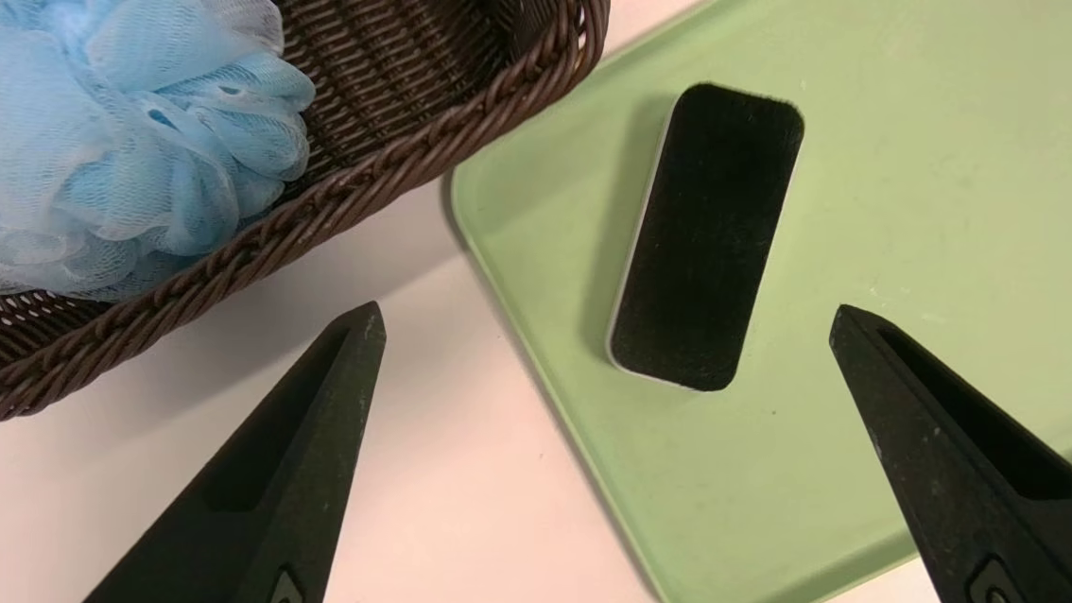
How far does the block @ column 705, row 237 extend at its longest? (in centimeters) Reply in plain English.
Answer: Based on the photo, the length of the block @ column 705, row 237 is estimated at 12.6cm.
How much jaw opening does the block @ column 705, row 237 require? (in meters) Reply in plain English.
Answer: A gripper closing on the block @ column 705, row 237 needs an opening of about 0.056m.
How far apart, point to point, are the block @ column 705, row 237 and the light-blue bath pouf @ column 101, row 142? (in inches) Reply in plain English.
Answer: The distance separating the block @ column 705, row 237 and the light-blue bath pouf @ column 101, row 142 is roughly 8.6in.
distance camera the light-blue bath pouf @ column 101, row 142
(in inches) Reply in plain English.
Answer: The light-blue bath pouf @ column 101, row 142 is at a depth of 7.6in.
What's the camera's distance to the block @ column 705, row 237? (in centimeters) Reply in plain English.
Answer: The estimated depth of the block @ column 705, row 237 from the camera is 25.8cm.
